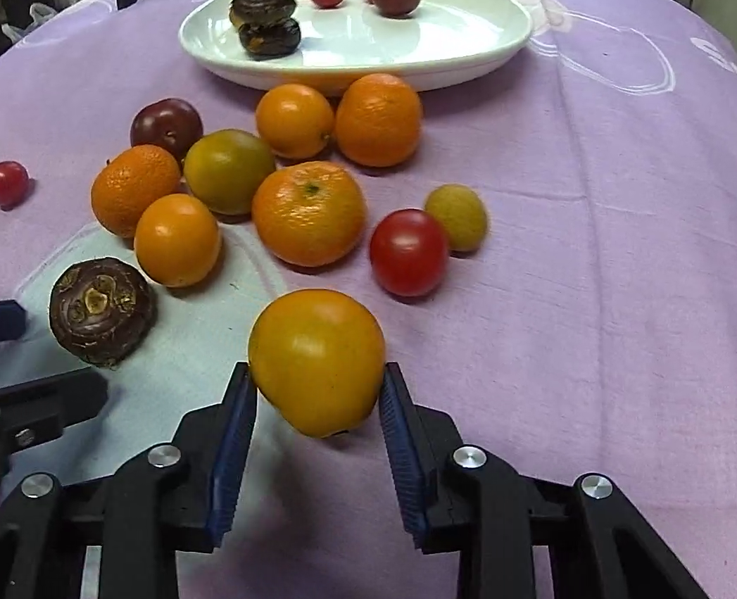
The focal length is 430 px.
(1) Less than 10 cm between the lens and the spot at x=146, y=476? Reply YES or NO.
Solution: YES
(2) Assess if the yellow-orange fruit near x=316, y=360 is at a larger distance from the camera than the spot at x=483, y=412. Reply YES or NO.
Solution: NO
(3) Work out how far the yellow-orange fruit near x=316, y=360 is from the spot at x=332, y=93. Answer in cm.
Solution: 15.7 cm
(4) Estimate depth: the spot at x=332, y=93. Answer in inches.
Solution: 8.0 in
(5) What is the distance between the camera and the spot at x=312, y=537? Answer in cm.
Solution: 11.6 cm
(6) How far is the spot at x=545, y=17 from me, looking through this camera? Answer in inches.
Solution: 11.5 in
